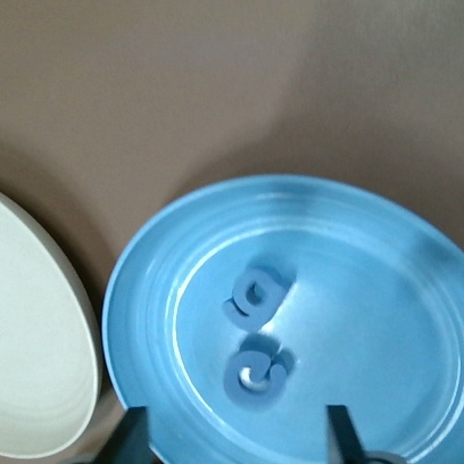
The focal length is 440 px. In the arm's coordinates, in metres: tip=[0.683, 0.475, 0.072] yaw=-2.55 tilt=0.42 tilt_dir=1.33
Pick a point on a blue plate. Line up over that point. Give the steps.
Blue plate: at (272, 299)
Spot straight below the gripper: (286, 329)
Gap right in the image: about -0.004 m
Gap up in the image: about 0.021 m
Image right, in the arm's axes = (cos(yaw), sin(yaw)) = (cos(-2.55), sin(-2.55)) = (-0.830, -0.558)
Image up, in the arm's axes = (-sin(yaw), cos(yaw)) = (0.558, -0.830)
Move = gap right * image right + gap up * image up = -0.004 * (-0.830, -0.558) + 0.021 * (0.558, -0.830) = (0.015, -0.015) m
Goal = tip + move = (0.683, 0.475) + (0.015, -0.015) = (0.698, 0.460) m
Distance to move = sqrt(0.015^2 + (-0.015)^2) = 0.021 m
Lined up before moving (within 0.02 m)? 0.021 >= 0.02, so no
